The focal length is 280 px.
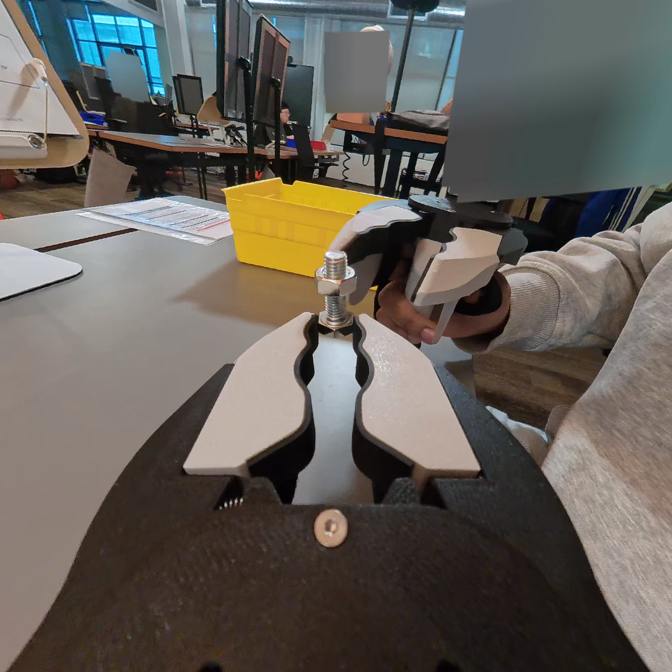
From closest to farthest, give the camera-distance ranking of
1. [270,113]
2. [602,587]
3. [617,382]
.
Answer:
1. [602,587]
2. [617,382]
3. [270,113]

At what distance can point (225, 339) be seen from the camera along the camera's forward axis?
28.6 cm

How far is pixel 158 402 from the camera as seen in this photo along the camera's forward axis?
21.4 cm

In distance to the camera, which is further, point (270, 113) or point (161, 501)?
point (270, 113)

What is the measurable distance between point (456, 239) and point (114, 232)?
1.890 feet

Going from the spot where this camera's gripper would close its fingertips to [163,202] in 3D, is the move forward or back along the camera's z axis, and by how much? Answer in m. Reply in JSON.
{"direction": "forward", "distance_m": 0.543}

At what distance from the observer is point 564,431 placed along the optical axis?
238 mm

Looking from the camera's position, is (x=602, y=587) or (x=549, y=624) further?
(x=602, y=587)

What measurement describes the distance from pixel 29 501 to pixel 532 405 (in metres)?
1.622

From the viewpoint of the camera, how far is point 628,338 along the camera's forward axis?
0.765ft

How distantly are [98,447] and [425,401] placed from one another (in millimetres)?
211

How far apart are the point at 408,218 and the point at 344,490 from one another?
174 mm

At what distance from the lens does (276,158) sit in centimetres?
133.1

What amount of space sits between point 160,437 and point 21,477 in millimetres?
173

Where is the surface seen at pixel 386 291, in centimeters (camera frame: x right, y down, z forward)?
(4.0, -3.5, 22.1)

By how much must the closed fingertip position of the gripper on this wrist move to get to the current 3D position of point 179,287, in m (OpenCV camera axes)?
(-0.199, -0.053, 0.217)

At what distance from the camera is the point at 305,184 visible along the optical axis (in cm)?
54.2

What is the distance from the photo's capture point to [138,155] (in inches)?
79.63

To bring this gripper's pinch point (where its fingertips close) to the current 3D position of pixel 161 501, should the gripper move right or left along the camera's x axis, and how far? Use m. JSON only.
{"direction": "left", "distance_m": 0.034}

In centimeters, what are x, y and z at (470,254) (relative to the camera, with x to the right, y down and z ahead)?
(6.4, -3.9, 13.4)

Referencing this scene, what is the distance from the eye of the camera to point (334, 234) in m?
0.380

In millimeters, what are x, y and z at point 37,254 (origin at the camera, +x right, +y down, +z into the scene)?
(-397, -108, 375)

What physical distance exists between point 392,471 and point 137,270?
0.443 m

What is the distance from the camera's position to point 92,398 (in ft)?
0.688

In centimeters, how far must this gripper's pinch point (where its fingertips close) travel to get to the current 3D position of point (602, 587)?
20.3

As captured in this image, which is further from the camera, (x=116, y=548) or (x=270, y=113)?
(x=270, y=113)

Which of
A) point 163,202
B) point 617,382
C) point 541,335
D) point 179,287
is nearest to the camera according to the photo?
point 617,382
